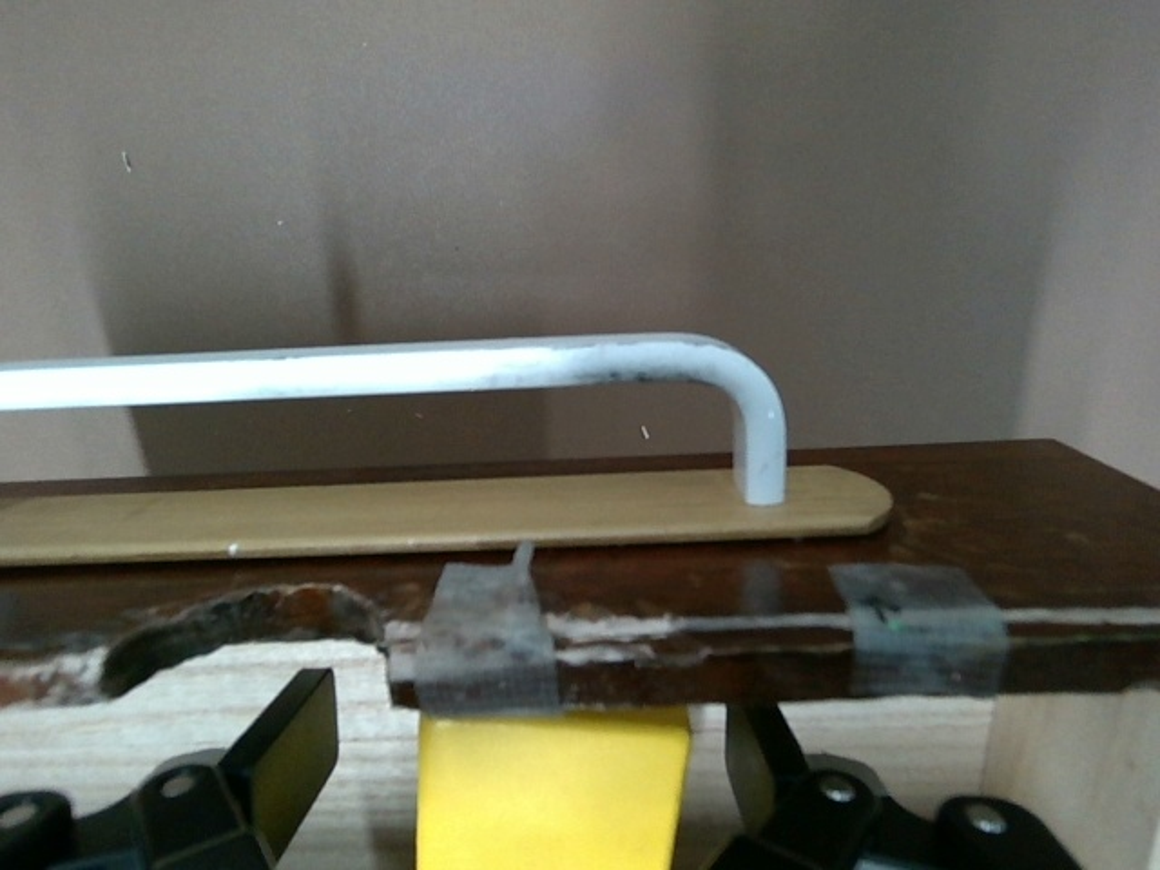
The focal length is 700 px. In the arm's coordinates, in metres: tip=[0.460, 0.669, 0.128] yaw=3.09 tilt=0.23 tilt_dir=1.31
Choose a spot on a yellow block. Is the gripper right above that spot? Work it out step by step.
Yellow block: at (577, 789)
Going straight down, the gripper lands at: (538, 693)
Error right in the image: about 0.011 m
Error up in the image: about 0.009 m (measured in the arm's xy plane; from this camera angle, the point appears below the landing spot)
Image right, in the arm's axes = (cos(yaw), sin(yaw)) = (cos(3.09), sin(3.09)) = (-0.999, 0.052)
Image up, in the arm's axes = (-sin(yaw), cos(yaw)) = (-0.052, -0.999)
Move = error right * image right + error up * image up = 0.011 * (-0.999, 0.052) + 0.009 * (-0.052, -0.999) = (-0.011, -0.008) m
New position = tip + move = (0.460, 0.669) + (-0.011, -0.008) = (0.449, 0.661) m
Length of the move = sqrt((-0.011)^2 + (-0.008)^2) = 0.014 m
Lined up (within 0.02 m)? 0.014 < 0.02, so yes
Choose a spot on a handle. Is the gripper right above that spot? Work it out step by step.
Handle: at (504, 363)
Going straight down, the gripper lands at: (538, 693)
Error right in the image: about -0.001 m
Error up in the image: about 0.084 m
Image right, in the arm's axes = (cos(yaw), sin(yaw)) = (cos(3.09), sin(3.09)) = (-0.999, 0.052)
Image up, in the arm's axes = (-sin(yaw), cos(yaw)) = (-0.052, -0.999)
Move = error right * image right + error up * image up = -0.001 * (-0.999, 0.052) + 0.084 * (-0.052, -0.999) = (-0.003, -0.084) m
New position = tip + move = (0.460, 0.669) + (-0.003, -0.084) = (0.457, 0.585) m
Length of the move = sqrt((-0.003)^2 + (-0.084)^2) = 0.084 m
Lined up (within 0.02 m)? 0.084 >= 0.02, so no
